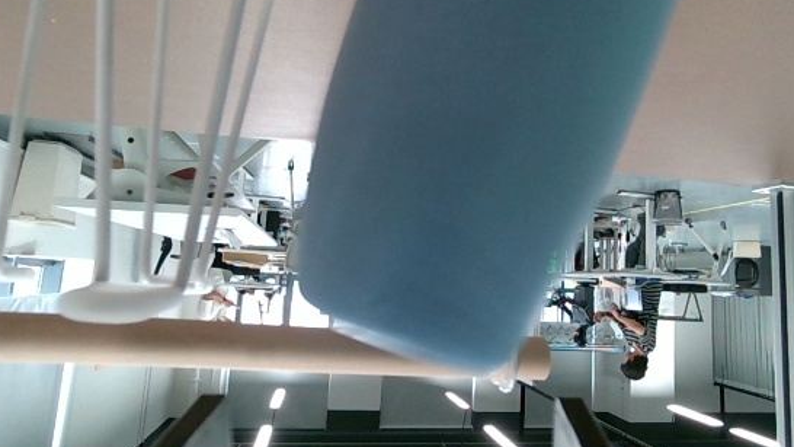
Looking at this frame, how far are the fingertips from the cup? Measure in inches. About 3.7 inches.
